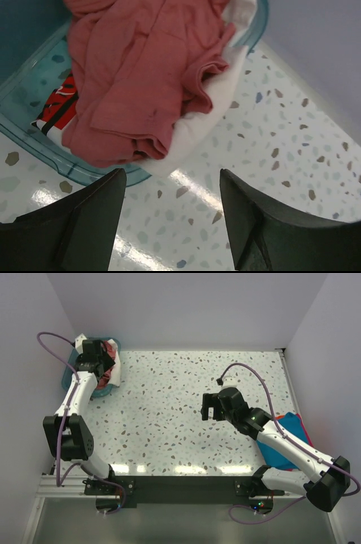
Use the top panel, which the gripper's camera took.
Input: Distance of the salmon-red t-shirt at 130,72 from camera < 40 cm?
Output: Yes.
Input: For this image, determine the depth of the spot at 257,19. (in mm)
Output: Roughly 306 mm from the viewpoint.
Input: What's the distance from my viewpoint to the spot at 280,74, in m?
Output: It's 0.409 m away.
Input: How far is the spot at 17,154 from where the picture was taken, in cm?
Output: Its depth is about 28.7 cm.
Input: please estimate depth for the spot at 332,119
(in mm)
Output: Roughly 435 mm.
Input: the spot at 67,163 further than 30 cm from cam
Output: No.
